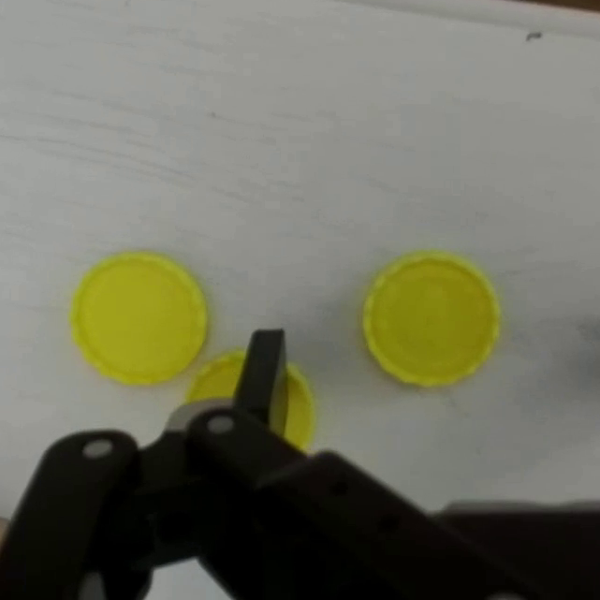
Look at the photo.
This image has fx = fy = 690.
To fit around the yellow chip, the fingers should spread 1.3 in.
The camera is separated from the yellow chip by 6.3 in.
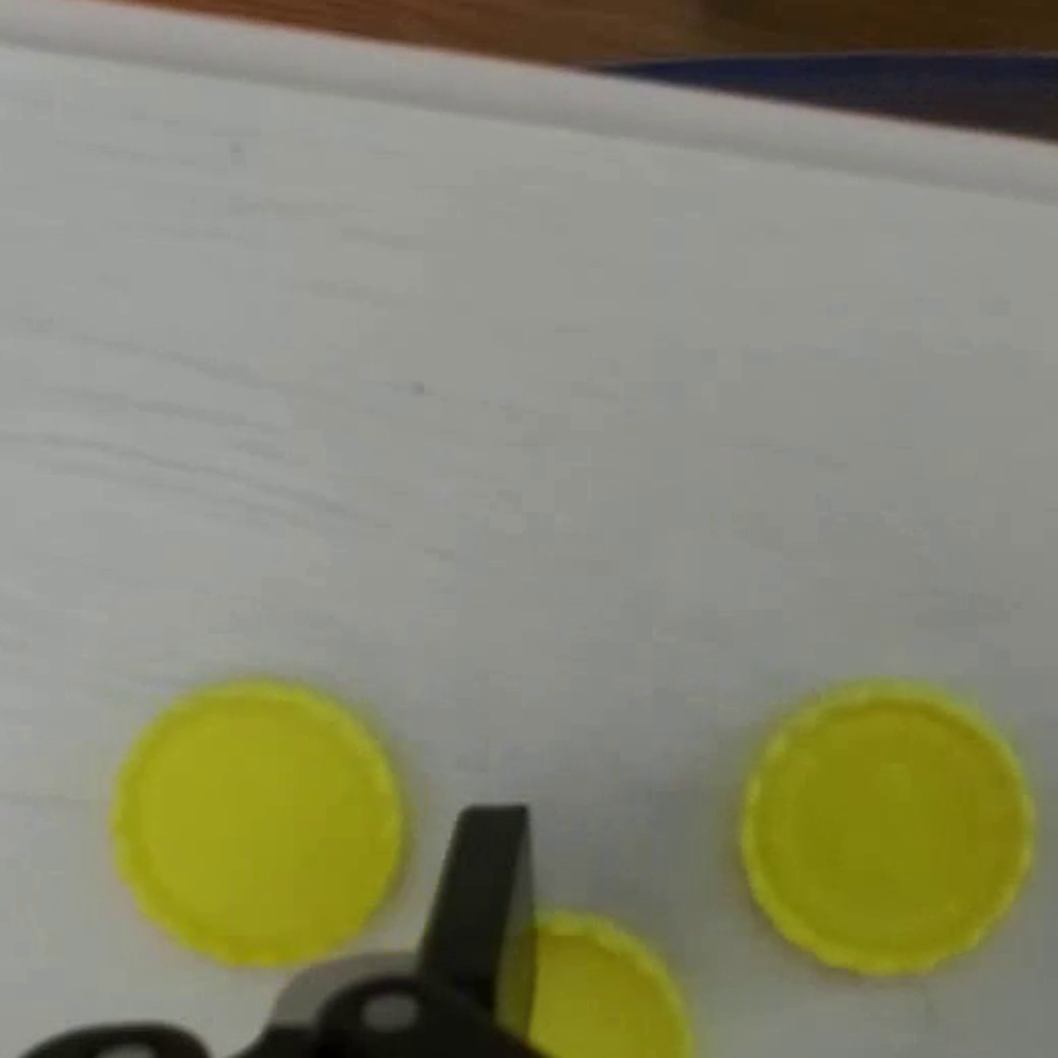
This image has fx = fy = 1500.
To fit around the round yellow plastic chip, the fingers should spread 1.3 in.
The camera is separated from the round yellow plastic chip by 6.4 in.
